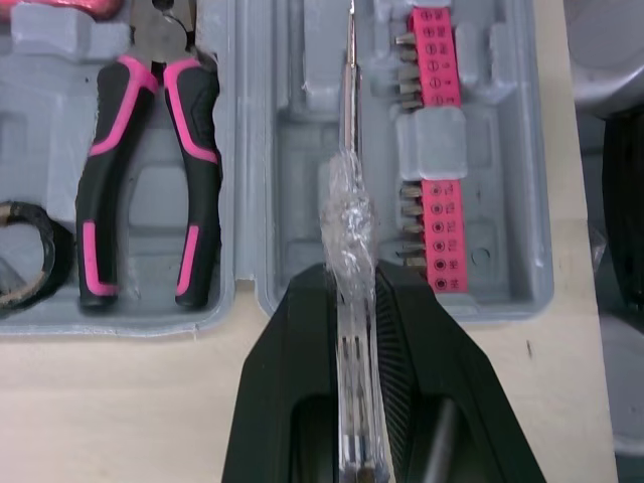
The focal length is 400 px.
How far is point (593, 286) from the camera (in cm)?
17.9
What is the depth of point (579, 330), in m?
0.177
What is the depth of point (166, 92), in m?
0.163
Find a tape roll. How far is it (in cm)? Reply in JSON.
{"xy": [49, 253], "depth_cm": 15.7}
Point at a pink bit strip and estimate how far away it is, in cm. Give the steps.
Position in the image: (435, 60)
Opposite edges: (417, 59), (454, 54)
Apparent size = √((454 - 417)² + (59 - 54)²) = 37 px
Actual size ≈ 1.7 cm
Distance from the camera = focal length · actual size / apparent size = 400 · 1.7 / 37 = 18.4 cm
